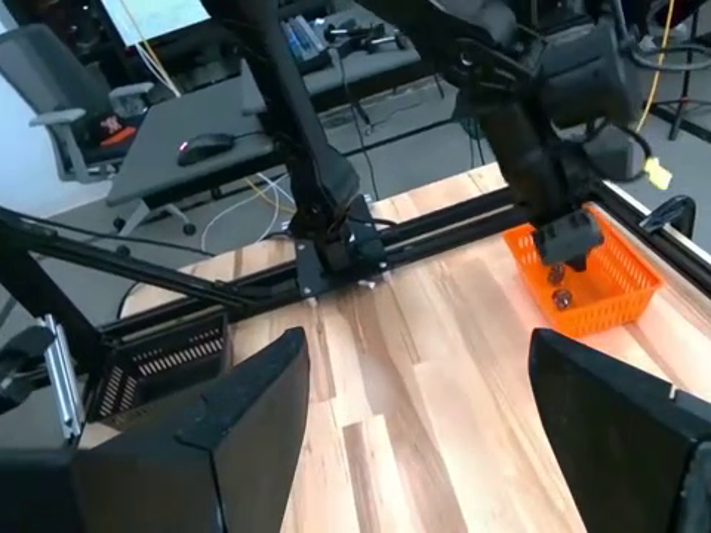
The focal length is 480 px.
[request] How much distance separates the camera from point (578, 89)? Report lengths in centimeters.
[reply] around 36.1 centimeters
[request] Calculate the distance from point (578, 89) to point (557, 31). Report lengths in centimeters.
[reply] around 355.5 centimeters
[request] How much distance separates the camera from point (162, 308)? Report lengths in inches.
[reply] around 28.3 inches
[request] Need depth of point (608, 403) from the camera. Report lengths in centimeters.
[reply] around 7.3 centimeters
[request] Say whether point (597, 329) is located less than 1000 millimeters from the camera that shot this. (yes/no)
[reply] yes
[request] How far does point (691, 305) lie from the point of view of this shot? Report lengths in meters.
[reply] around 0.477 meters
